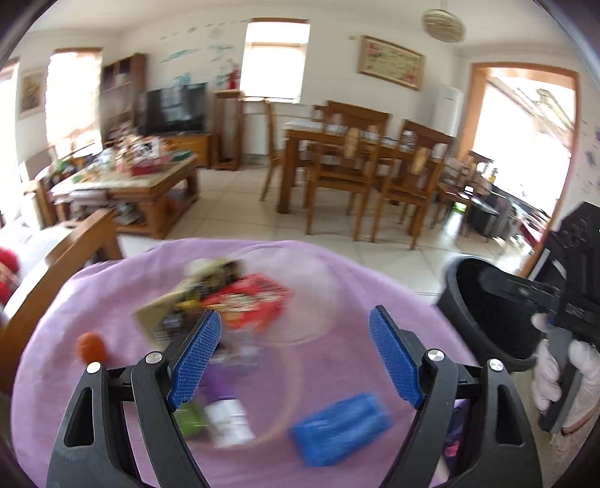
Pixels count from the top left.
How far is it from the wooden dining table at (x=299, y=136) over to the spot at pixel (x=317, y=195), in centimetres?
96
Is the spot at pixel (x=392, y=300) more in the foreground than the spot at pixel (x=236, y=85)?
Yes
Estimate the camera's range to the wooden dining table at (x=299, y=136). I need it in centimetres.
165
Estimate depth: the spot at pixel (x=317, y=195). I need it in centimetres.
254
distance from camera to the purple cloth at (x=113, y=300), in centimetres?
23
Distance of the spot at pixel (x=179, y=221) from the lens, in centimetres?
178
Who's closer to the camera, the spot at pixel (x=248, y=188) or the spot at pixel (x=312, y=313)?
spot at pixel (x=312, y=313)
